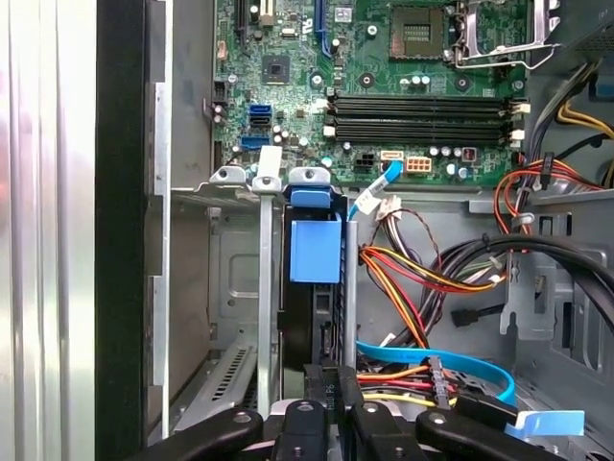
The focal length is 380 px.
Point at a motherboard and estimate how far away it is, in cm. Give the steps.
Pixel: (350, 84)
Edges: (214, 90), (523, 94)
Span in the image = sqrt((523 - 214)^2 + (94 - 90)^2) = 309 px
Physical span ≈ 24.1 cm
Depth = focal length * physical span / span in the image = 380 * 24.1 / 309 = 29.6 cm
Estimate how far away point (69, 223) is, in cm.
31.8
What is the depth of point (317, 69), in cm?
29.7
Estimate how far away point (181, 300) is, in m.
0.237
